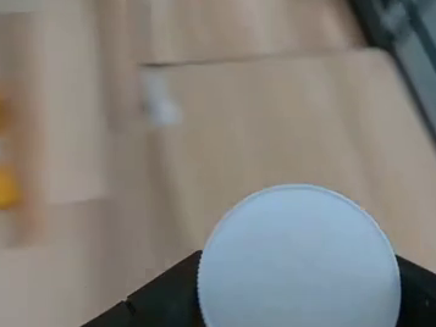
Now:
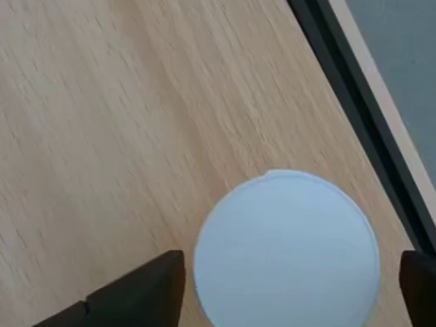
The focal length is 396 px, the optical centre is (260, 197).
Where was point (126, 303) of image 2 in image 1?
on the gripper
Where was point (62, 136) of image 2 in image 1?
hidden
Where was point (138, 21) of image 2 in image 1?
[377, 188]
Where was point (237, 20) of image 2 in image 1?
[430, 197]
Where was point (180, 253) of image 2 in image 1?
on the gripper
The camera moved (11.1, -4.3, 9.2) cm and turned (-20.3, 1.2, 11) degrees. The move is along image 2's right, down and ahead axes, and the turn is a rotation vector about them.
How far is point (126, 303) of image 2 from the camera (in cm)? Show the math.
Match in image 1: it moves with the camera, so can't triangulate
Depth by eye: about 7.3 cm
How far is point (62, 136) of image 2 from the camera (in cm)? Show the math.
Match in image 1: hidden, so can't triangulate
Depth by eye: about 14.7 cm
